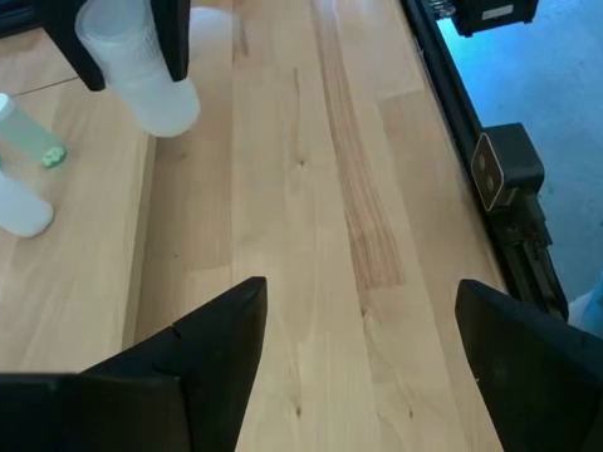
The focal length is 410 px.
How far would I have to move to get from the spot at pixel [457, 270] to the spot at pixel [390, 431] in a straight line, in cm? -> 11.4 centimetres
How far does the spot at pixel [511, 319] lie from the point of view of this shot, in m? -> 0.077 metres
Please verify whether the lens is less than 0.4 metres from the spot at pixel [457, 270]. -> yes
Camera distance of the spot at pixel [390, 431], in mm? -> 237 millimetres
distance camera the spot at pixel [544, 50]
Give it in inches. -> 55.5 inches
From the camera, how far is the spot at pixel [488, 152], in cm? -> 25.9 centimetres
